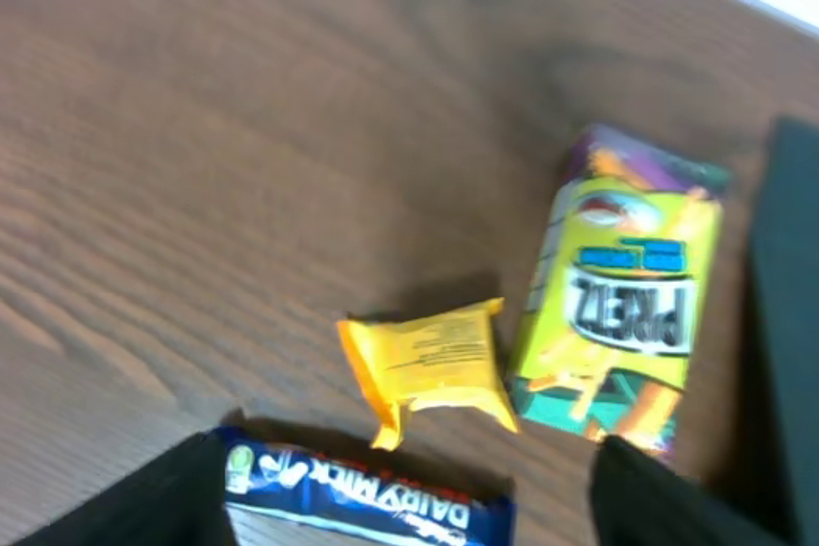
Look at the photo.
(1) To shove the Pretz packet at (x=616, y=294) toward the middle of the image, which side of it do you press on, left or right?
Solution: right
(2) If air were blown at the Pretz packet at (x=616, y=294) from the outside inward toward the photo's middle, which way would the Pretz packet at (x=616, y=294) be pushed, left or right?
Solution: left
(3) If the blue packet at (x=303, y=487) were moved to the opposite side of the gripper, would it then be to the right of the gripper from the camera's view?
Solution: yes
